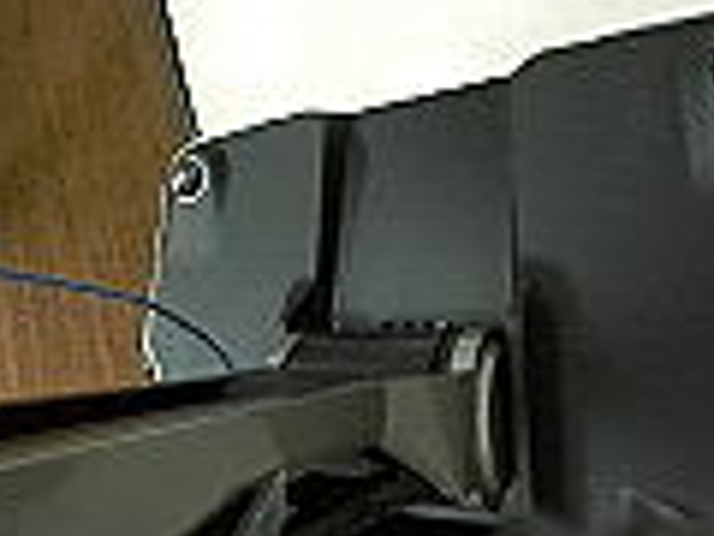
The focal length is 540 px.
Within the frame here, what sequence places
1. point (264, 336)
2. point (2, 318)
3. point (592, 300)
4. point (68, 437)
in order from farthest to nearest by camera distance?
point (2, 318) > point (264, 336) > point (592, 300) > point (68, 437)

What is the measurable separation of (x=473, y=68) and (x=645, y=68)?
1.266 ft

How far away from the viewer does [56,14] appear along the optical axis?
1.151 metres

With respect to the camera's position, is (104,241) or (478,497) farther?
(104,241)

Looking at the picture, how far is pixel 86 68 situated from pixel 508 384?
108.9 centimetres

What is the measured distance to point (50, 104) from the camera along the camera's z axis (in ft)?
3.792

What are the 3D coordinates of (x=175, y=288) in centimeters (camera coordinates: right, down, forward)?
(-20.5, 2.4, 61.7)

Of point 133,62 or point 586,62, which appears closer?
point 586,62

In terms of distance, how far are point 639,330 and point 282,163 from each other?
0.372m

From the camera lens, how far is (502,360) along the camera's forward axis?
0.368 metres

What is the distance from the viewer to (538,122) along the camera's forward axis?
441 mm

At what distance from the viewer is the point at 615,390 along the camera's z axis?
0.377 m

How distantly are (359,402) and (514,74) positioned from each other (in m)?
0.334

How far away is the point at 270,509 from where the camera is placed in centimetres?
16.3

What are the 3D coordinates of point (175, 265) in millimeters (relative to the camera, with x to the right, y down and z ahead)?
(-207, -3, 624)

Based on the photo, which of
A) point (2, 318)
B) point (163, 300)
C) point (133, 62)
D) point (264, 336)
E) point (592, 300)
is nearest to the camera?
point (592, 300)

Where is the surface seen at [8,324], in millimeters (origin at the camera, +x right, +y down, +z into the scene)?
(-775, 127, 1227)

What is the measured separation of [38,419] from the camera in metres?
0.220

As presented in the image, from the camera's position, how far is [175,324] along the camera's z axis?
584 mm

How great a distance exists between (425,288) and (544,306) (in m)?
0.118

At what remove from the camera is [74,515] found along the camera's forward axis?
0.505ft

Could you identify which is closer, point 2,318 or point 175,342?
point 175,342

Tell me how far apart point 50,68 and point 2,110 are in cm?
17.0
